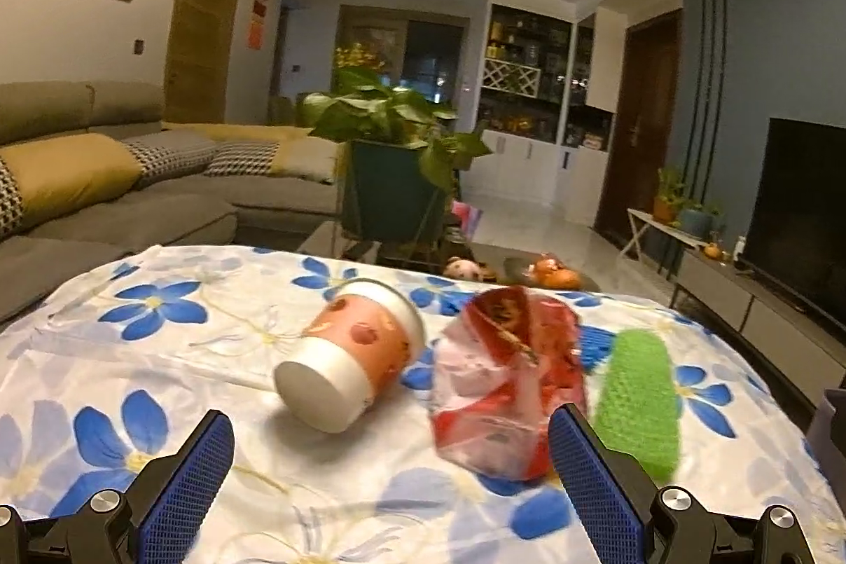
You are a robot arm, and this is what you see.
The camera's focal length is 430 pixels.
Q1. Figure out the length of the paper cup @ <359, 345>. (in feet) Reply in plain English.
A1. About 0.3 feet.

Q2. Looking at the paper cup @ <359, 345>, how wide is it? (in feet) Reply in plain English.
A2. Just about 0.2 feet.

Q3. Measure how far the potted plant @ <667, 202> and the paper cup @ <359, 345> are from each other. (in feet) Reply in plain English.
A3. I'd say 9.4 feet.

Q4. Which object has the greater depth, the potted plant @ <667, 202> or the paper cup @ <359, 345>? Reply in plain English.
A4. The potted plant sits farther back.

